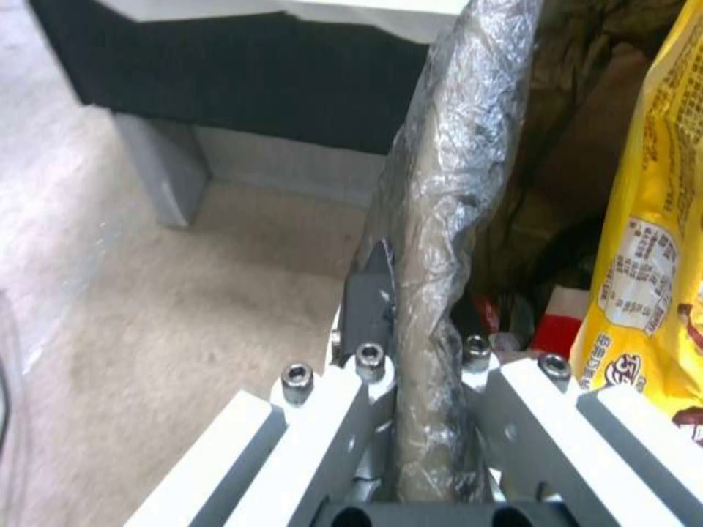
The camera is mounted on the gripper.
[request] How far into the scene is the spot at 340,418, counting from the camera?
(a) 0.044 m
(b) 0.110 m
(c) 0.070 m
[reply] c
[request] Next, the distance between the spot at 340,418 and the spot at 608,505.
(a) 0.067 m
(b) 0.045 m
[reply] b
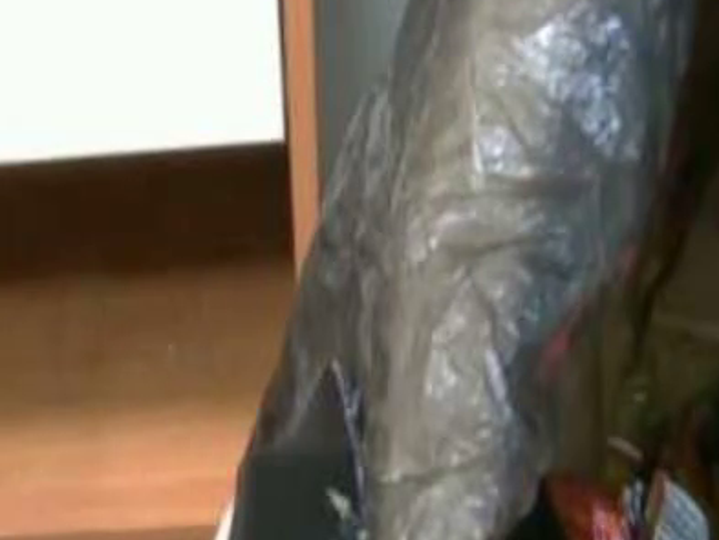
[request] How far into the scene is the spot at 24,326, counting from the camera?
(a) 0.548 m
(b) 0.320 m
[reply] a
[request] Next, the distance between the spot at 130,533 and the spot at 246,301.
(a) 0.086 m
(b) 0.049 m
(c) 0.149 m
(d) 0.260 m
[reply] c
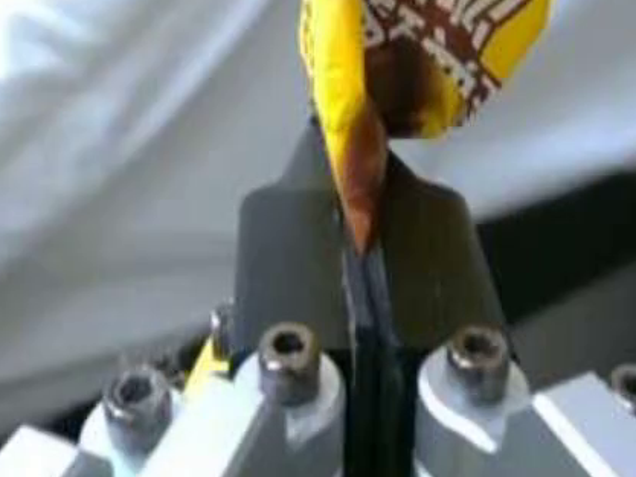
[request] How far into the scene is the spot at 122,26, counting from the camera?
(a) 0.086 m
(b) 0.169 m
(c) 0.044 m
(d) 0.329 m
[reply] d
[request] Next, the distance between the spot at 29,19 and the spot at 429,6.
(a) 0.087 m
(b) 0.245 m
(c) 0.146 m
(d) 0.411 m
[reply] b
